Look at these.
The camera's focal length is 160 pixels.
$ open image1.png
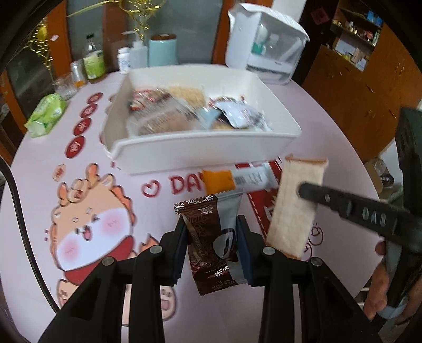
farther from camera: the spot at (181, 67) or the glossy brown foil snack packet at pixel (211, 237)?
The spot at (181, 67).
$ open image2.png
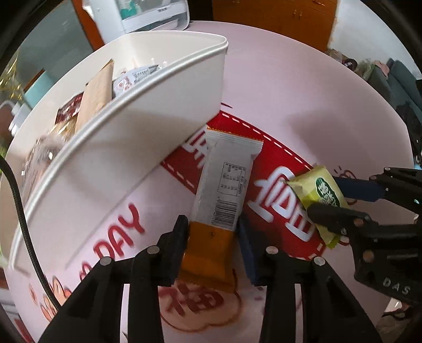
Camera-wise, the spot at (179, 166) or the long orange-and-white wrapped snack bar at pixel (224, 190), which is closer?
The long orange-and-white wrapped snack bar at pixel (224, 190).
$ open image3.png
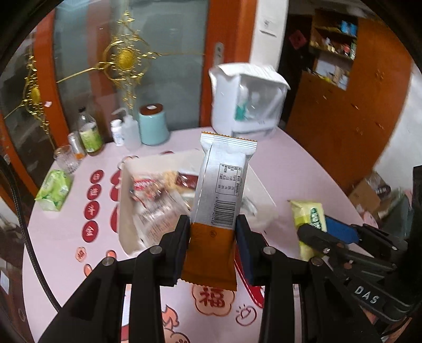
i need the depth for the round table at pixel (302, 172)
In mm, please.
Approx. 532 millimetres.
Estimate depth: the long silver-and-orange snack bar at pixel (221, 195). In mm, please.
Approx. 112 millimetres.
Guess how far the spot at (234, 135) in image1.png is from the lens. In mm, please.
Approx. 206 millimetres.
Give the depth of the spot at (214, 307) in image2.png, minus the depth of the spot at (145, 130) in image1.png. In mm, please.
-115 millimetres.
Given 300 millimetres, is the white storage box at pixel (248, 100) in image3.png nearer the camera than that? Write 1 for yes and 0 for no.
0
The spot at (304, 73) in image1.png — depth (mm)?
Approx. 1571 millimetres.
